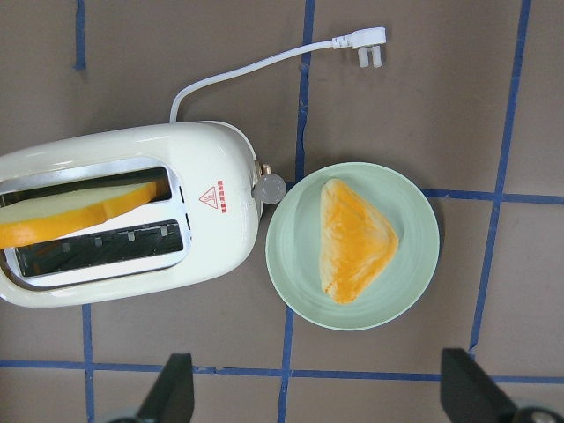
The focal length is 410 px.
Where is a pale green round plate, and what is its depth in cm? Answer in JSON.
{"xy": [294, 229], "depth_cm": 47.6}
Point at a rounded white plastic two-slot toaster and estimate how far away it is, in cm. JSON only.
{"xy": [190, 235], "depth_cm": 32.0}
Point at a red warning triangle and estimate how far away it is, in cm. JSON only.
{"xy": [208, 198], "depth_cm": 31.0}
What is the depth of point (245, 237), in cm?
32.1
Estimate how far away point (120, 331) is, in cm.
49.7
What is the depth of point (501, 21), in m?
0.447
